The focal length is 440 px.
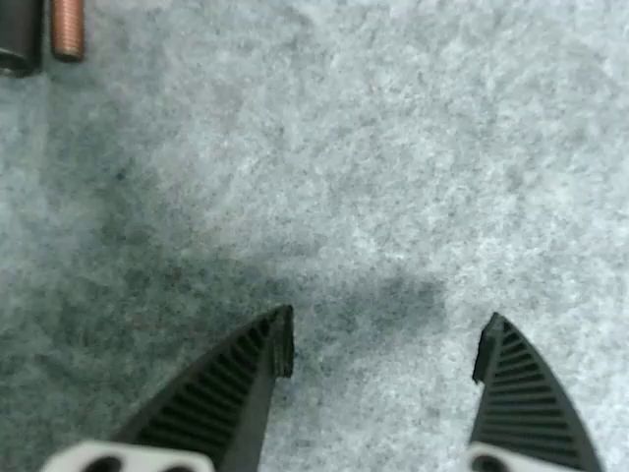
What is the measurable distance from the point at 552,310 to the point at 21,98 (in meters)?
0.18

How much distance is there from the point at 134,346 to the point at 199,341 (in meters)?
0.02

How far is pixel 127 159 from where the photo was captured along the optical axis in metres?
0.14

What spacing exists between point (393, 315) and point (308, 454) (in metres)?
0.05

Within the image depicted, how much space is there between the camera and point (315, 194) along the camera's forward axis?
0.464ft

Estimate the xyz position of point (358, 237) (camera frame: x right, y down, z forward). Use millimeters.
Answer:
(10, 0, 140)

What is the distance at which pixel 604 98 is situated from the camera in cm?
15.0

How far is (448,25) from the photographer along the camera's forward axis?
5.97 inches

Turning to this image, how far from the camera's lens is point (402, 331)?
13.7 cm

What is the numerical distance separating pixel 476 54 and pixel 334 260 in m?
0.09

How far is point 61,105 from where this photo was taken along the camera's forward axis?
0.14 m

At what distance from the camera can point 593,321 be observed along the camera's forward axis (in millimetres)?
139

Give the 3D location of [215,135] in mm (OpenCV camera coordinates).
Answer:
(-35, -33, 143)

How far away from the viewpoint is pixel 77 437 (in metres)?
0.13

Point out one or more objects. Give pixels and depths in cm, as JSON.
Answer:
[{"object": "sleeve", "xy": [20, 40], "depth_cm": 13.1}]
